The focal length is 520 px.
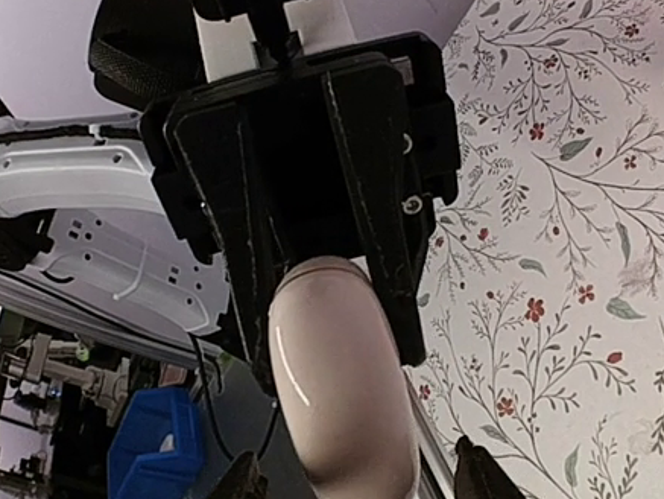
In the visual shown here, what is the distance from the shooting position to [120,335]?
0.791m

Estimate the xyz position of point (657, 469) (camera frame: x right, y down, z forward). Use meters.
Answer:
(0.191, 0.136, 0.249)

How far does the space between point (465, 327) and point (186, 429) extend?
563 millimetres

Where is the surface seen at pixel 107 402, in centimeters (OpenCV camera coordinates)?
(-62.6, 43.3, 131.8)

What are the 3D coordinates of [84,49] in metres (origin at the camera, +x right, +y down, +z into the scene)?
(-0.312, -0.242, 0.561)

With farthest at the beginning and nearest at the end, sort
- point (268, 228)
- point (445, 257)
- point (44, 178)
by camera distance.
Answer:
point (445, 257) → point (44, 178) → point (268, 228)

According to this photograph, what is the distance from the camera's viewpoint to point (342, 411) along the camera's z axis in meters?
0.091

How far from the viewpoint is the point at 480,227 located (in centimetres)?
45.7

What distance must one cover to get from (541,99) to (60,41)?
0.558 meters

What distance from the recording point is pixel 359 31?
643 mm

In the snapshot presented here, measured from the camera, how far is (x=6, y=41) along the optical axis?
526mm

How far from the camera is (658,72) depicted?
0.329 m

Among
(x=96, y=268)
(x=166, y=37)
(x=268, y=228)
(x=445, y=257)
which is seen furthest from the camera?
(x=445, y=257)

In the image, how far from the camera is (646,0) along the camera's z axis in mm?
351

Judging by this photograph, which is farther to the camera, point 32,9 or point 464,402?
point 32,9

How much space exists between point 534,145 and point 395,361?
390 mm

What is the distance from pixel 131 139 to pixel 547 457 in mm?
348

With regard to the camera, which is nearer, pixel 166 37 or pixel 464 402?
pixel 166 37

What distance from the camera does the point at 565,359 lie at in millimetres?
335

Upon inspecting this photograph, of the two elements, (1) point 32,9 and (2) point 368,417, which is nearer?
(2) point 368,417

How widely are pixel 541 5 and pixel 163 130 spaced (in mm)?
475

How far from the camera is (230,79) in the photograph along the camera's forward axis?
15.6cm

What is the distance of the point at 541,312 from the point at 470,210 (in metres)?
0.140
